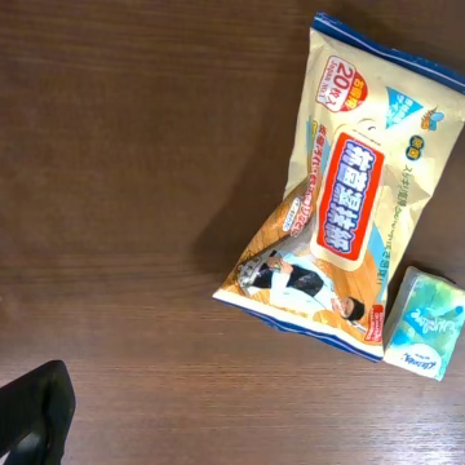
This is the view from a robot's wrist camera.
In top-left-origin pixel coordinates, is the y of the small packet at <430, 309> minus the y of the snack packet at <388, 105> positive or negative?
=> positive
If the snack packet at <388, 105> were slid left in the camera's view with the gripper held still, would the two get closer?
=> yes
